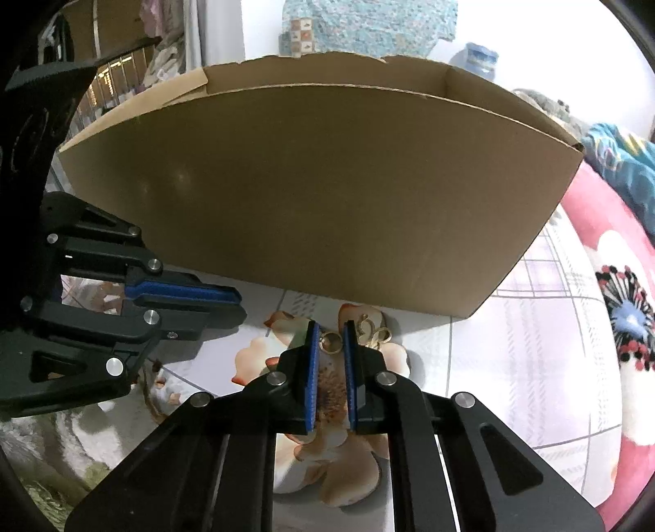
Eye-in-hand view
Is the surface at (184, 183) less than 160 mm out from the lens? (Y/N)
Y
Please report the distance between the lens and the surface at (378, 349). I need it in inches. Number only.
4.9
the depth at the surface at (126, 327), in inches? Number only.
2.8
